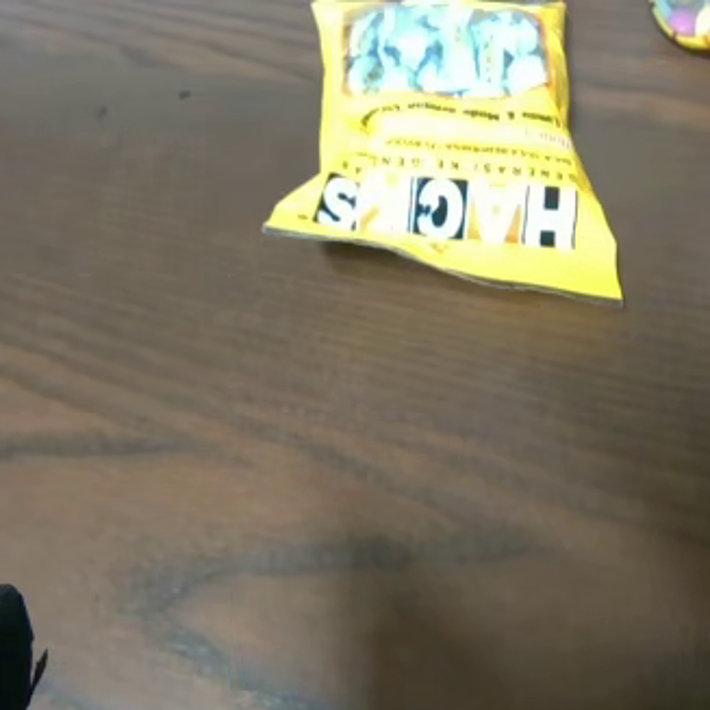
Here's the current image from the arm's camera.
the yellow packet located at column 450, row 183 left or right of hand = right
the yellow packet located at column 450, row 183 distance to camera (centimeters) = 22.8
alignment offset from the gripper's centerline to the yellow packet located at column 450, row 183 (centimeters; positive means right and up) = (2.8, 3.5)
